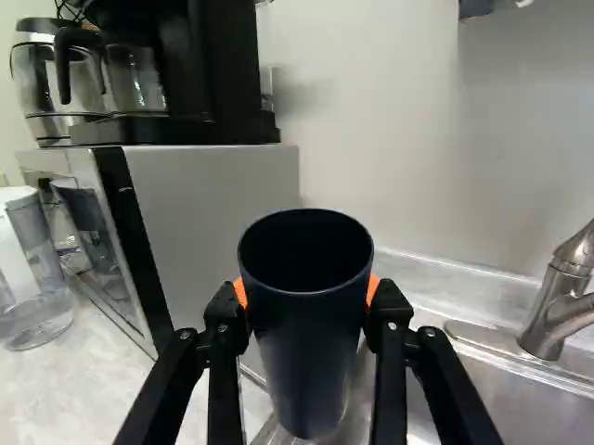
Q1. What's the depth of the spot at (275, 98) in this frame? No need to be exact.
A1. It's roughly 57 cm from the lens.

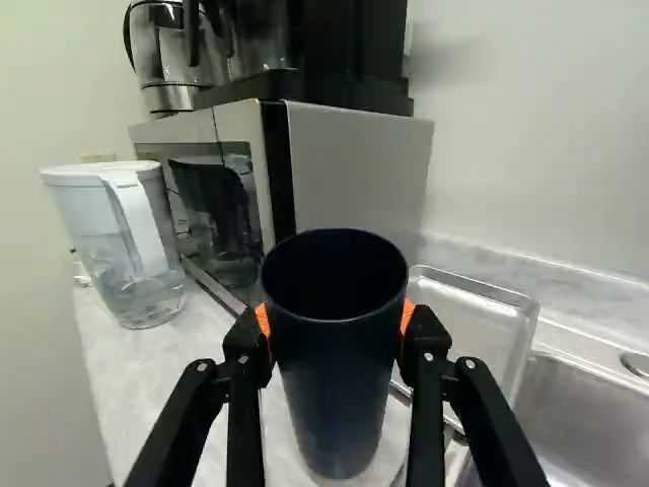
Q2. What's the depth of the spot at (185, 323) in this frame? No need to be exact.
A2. It's roughly 42 cm from the lens.

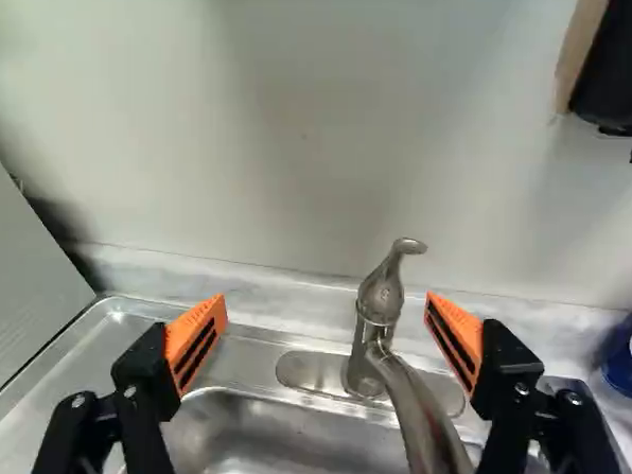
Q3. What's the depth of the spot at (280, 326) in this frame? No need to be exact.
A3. It's roughly 43 cm from the lens.

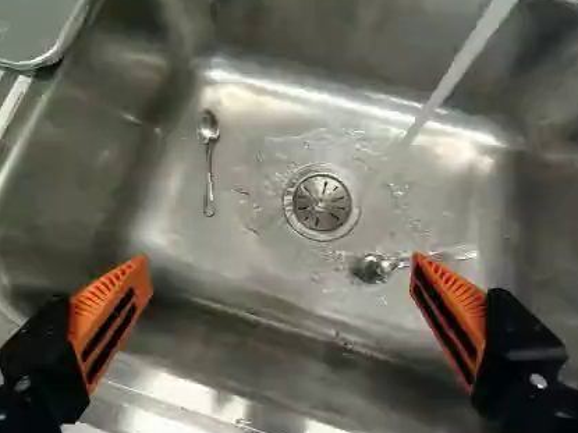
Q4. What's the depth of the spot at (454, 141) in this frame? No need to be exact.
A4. It's roughly 48 cm from the lens.

